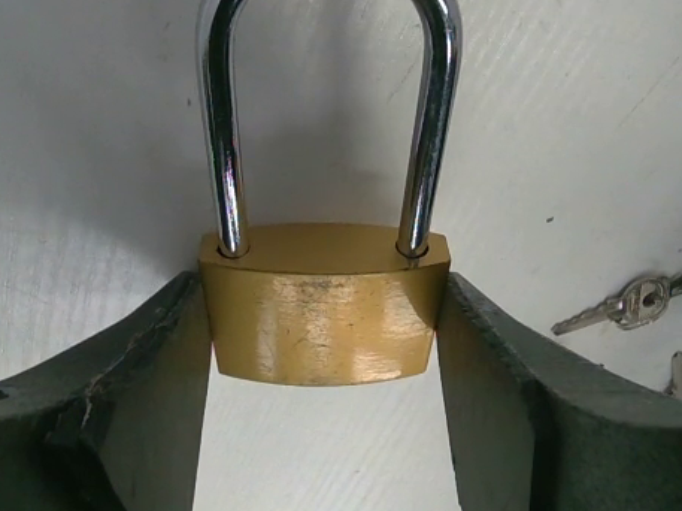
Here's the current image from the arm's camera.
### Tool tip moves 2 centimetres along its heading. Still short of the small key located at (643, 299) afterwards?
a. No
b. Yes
b

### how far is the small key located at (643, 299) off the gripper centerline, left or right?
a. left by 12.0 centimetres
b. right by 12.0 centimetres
b

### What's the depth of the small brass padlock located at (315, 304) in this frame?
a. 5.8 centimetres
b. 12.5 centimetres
b

